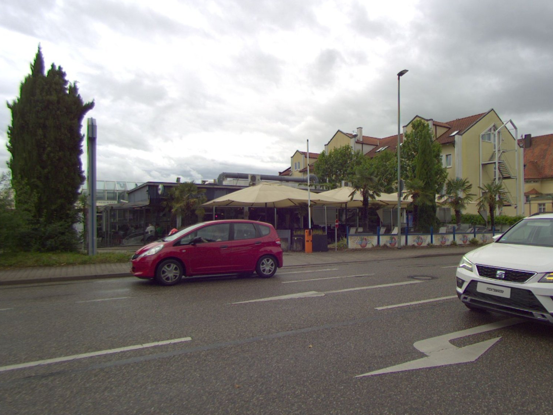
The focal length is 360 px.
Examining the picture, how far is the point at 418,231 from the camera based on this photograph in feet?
64.4

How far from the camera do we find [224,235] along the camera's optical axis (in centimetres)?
964

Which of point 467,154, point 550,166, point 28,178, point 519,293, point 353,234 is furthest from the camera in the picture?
point 550,166

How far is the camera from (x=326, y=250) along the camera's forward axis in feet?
52.0

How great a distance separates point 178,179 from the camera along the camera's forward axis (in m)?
20.6

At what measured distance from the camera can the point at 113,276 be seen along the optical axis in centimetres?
970

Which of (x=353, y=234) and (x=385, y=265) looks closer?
(x=385, y=265)

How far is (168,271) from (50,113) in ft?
28.9

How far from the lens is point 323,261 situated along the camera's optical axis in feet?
43.1

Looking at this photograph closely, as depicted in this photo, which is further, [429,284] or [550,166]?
[550,166]

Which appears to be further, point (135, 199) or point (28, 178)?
point (135, 199)

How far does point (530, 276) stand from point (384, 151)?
131ft

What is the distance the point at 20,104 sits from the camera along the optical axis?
13.2 meters

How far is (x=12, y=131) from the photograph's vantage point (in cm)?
1316

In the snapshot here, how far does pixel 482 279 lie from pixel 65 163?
1399 centimetres

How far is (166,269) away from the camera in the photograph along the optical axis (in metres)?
8.39

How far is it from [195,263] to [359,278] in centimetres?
396

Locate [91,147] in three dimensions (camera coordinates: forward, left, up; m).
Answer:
(12.90, 6.46, 2.02)

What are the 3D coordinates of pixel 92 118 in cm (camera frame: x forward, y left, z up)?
(1304, 650, 302)

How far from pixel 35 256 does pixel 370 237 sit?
540 inches

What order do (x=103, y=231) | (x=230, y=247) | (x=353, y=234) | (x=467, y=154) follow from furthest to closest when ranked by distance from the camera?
1. (x=467, y=154)
2. (x=103, y=231)
3. (x=353, y=234)
4. (x=230, y=247)

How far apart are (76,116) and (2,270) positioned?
6762 mm

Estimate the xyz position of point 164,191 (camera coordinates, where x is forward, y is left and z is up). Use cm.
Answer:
(2374, 721, 99)
